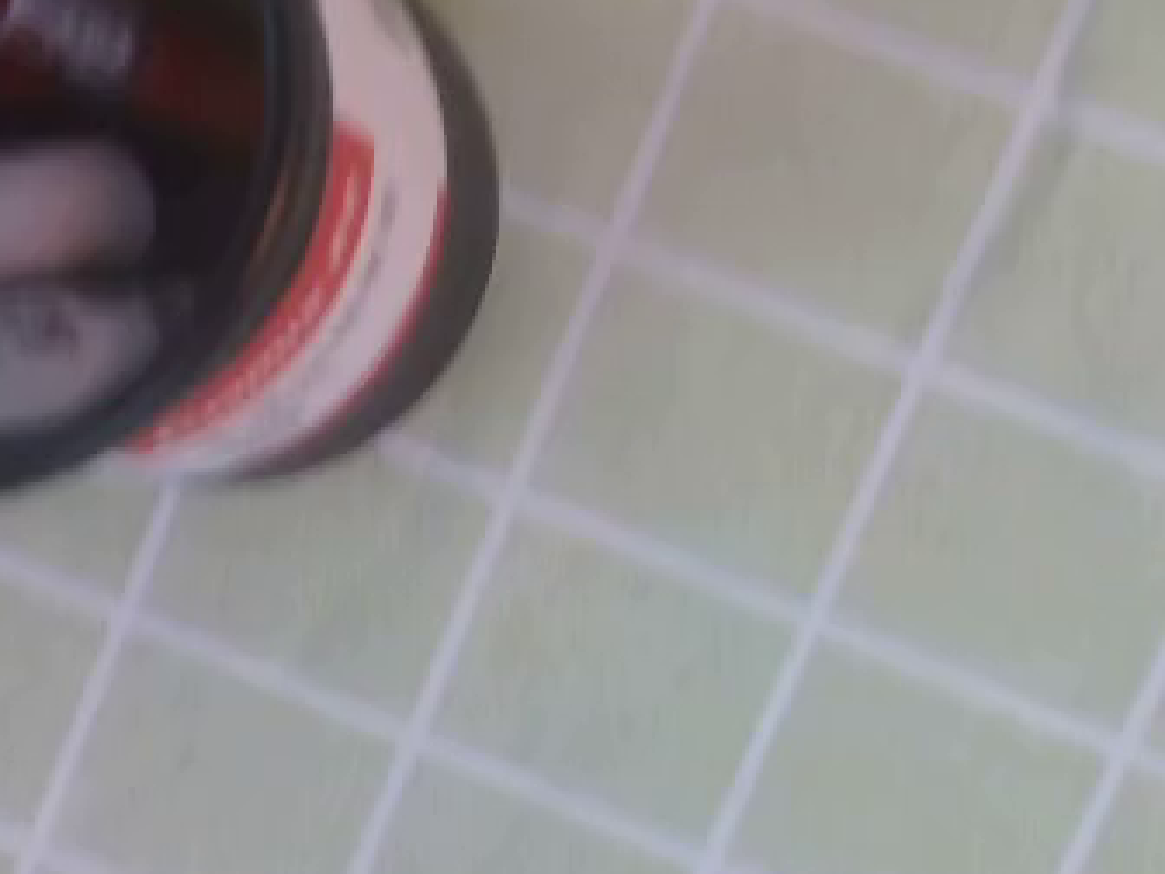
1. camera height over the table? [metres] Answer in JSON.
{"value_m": 0.299}
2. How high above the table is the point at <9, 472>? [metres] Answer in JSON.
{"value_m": 0.086}
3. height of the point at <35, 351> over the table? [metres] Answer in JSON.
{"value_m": 0.084}
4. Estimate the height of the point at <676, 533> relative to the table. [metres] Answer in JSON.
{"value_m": 0.000}
